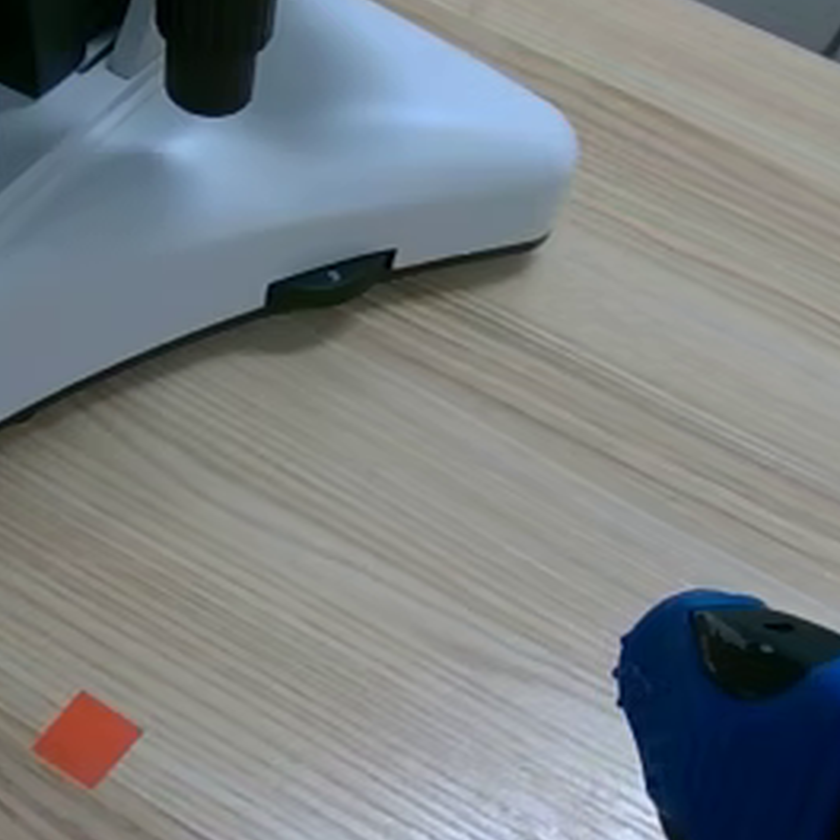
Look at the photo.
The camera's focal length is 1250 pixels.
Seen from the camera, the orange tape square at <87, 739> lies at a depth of 304 mm.
